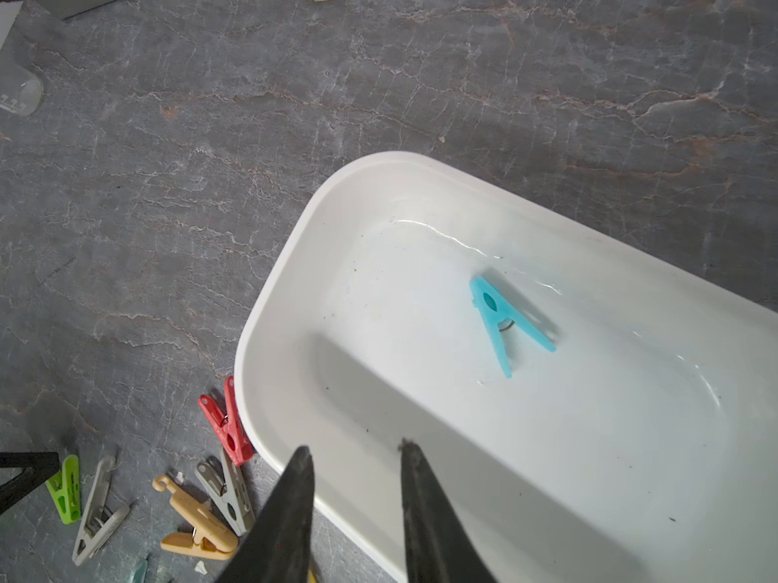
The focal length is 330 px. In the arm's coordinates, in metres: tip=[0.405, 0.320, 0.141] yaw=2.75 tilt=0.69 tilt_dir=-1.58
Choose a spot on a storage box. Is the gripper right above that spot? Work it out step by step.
Storage box: pixel (279, 279)
Where the gripper would land: (407, 399)
Gap right in the image ~ -0.058 m
Gap up in the image ~ 0.062 m
Image right, in the arm's axes = (cos(yaw), sin(yaw)) = (cos(2.75), sin(2.75)) = (-0.924, 0.382)
Image up, in the arm's axes = (-sin(yaw), cos(yaw)) = (-0.382, -0.924)
Move = gap right * image right + gap up * image up = -0.058 * (-0.924, 0.382) + 0.062 * (-0.382, -0.924) = (0.030, -0.079) m
Goal = tip + move = (0.405, 0.320) + (0.030, -0.079) = (0.435, 0.241) m
Distance to move = sqrt(0.030**2 + (-0.079)**2) = 0.085 m
Lined up (within 0.02 m)? 0.085 >= 0.02, so no
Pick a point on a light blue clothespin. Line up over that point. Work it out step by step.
Light blue clothespin: pixel (505, 318)
Where the gripper would land: (407, 399)
Gap right in the image ~ 0.058 m
Gap up in the image ~ 0.047 m
Image right, in the arm's axes = (cos(yaw), sin(yaw)) = (cos(2.75), sin(2.75)) = (-0.924, 0.382)
Image up, in the arm's axes = (-sin(yaw), cos(yaw)) = (-0.382, -0.924)
Move = gap right * image right + gap up * image up = 0.058 * (-0.924, 0.382) + 0.047 * (-0.382, -0.924) = (-0.072, -0.021) m
Goal = tip + move = (0.405, 0.320) + (-0.072, -0.021) = (0.333, 0.299) m
Distance to move = sqrt((-0.072)**2 + (-0.021)**2) = 0.075 m
Lined up before the move (within 0.02 m)? 0.075 >= 0.02, so no
